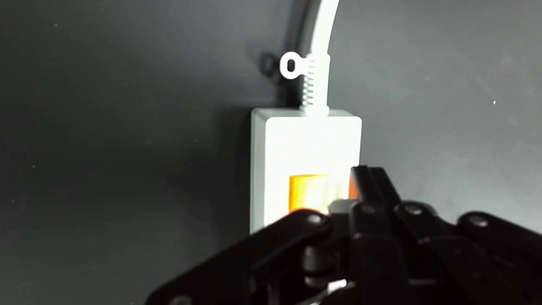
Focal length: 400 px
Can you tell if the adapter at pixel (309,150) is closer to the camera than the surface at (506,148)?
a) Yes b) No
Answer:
a
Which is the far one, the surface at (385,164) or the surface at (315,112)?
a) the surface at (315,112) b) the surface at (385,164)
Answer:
b
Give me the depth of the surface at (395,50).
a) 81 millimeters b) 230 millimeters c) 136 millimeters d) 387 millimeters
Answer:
b
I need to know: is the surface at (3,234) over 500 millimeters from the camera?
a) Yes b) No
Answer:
b
